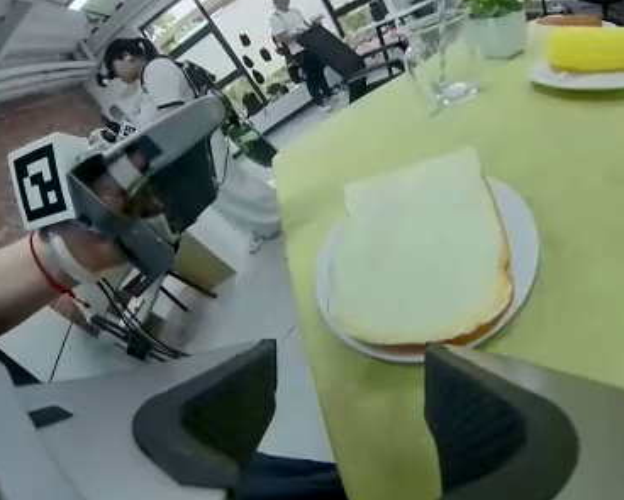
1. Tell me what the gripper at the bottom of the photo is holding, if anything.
The gripper at the bottom is open and isn't holding anything.
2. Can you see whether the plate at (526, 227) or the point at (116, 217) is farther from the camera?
point at (116, 217)
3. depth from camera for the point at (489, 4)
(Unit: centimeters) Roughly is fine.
19
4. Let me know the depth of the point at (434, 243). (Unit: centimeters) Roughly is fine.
16
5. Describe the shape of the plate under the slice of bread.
Round and flat
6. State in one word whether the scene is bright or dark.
Bright
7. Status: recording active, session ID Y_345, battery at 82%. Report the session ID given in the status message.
The session ID is Y_345.
